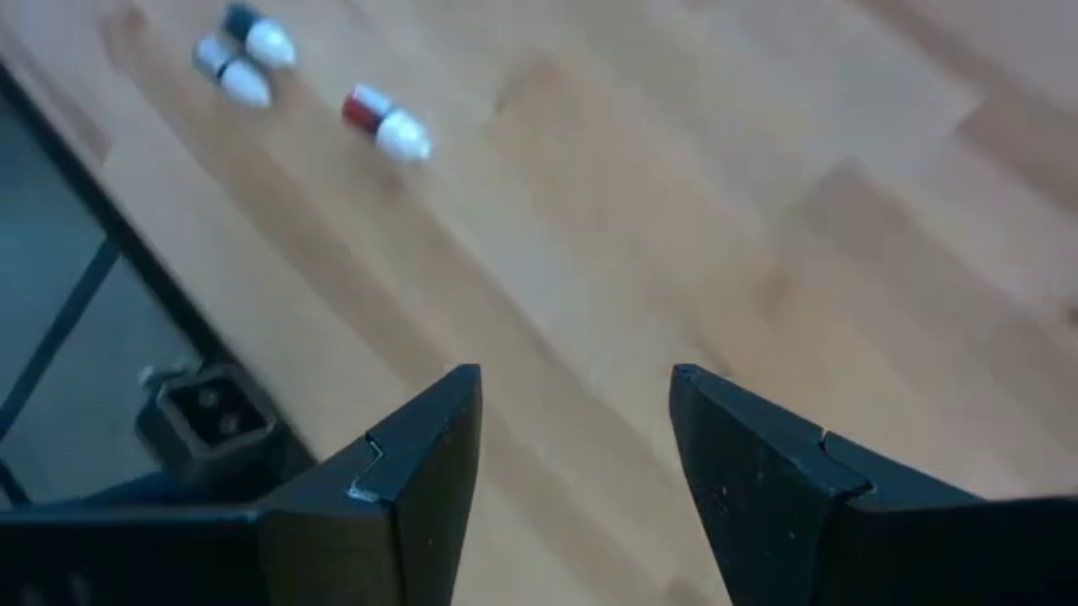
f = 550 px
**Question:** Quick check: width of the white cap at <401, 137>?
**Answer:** 0.024 m

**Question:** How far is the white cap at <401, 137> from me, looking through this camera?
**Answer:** 0.248 m

